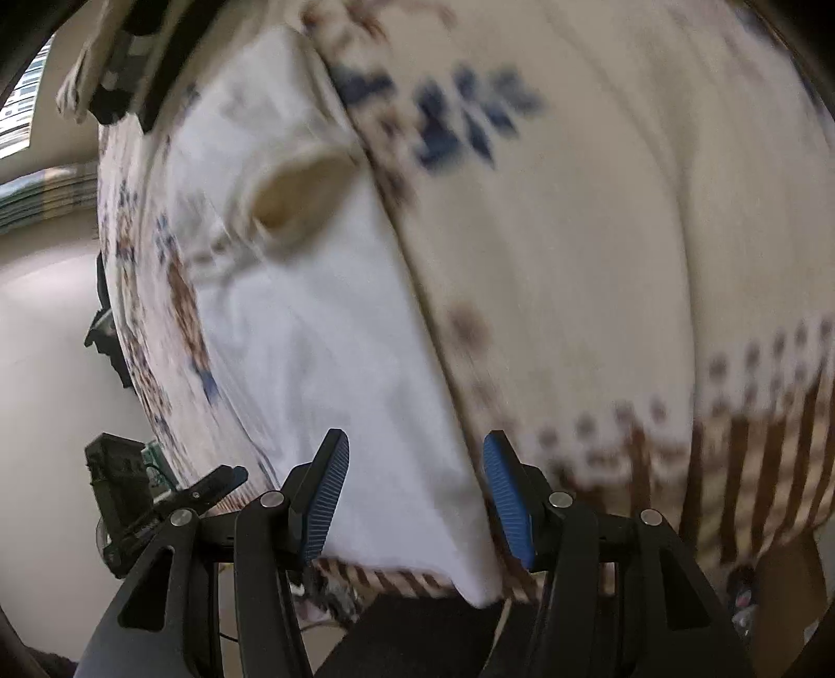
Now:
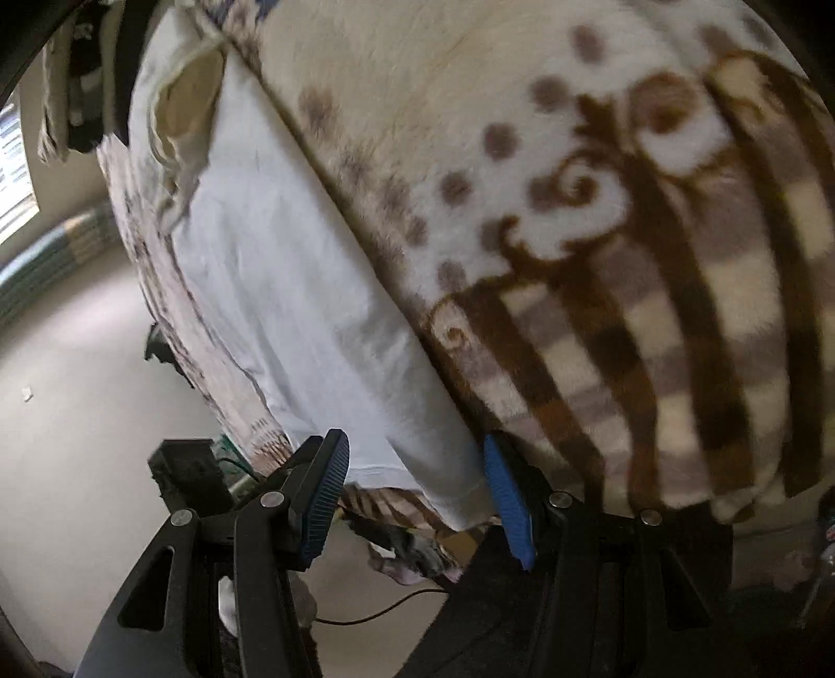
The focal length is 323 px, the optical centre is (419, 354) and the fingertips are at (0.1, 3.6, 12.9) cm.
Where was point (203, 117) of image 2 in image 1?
[303, 216]
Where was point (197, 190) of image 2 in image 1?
[254, 271]
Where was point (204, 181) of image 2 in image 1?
[275, 276]
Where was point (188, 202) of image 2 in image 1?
[235, 272]
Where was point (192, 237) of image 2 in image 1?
[228, 308]
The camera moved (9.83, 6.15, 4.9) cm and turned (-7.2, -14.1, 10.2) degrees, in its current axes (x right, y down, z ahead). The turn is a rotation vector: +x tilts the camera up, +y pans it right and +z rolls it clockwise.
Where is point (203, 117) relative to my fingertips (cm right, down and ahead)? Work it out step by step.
In image 1: (303, 216)
Lens distortion: too large to triangulate
Depth ≈ 13.0 cm
Right of the camera ≈ -14.0 cm
Down from the camera ≈ -15.5 cm
From the fingertips = (right, down, depth) - fingertips = (-14.0, -15.5, 13.0) - (0.1, 3.6, 12.9) = (-14.1, -19.1, 0.1) cm
Is that point where the fingertips would close? no
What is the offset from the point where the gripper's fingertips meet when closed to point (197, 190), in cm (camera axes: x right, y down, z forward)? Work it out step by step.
In image 1: (254, 271)
Lens distortion: too large to triangulate
Depth ≈ 18.1 cm
Right of the camera ≈ -17.2 cm
Down from the camera ≈ -12.7 cm
From the fingertips = (right, down, depth) - fingertips = (-17.2, -12.7, 18.1) - (0.1, 3.6, 12.9) = (-17.3, -16.3, 5.2) cm
Is that point where the fingertips would close? no
